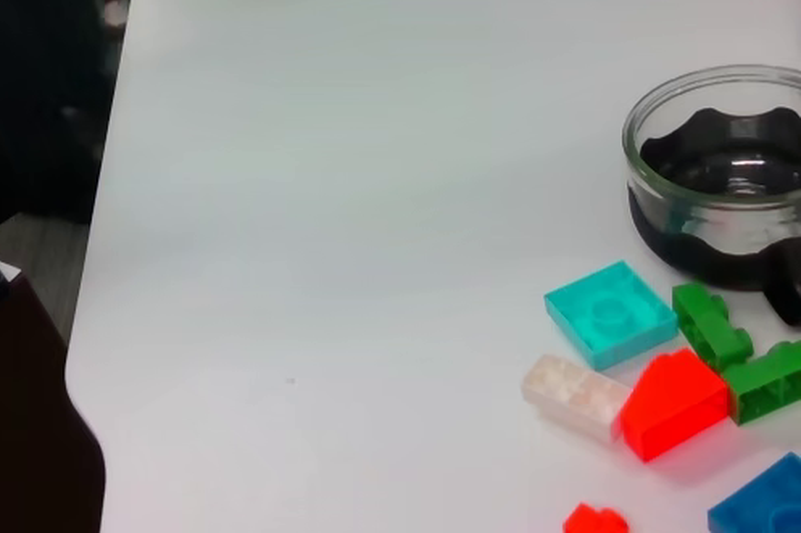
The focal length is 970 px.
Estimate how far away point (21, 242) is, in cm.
167.1
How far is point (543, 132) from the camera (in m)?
0.432
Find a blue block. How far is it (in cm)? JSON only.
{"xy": [610, 311], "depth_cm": 33.3}
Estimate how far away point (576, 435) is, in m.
0.312
